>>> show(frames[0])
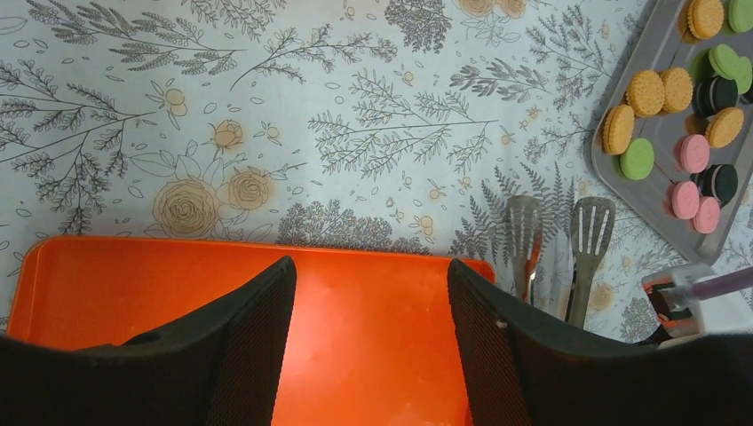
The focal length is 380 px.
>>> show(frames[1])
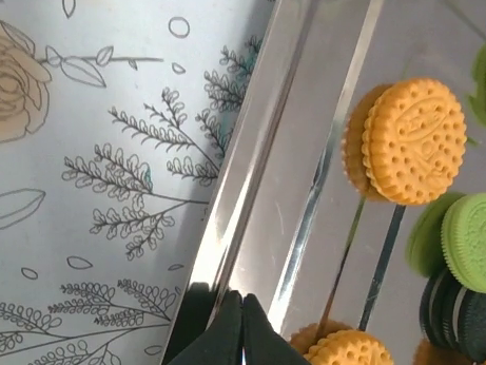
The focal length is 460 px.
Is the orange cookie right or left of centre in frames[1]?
right
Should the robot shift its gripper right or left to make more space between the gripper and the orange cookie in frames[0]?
left
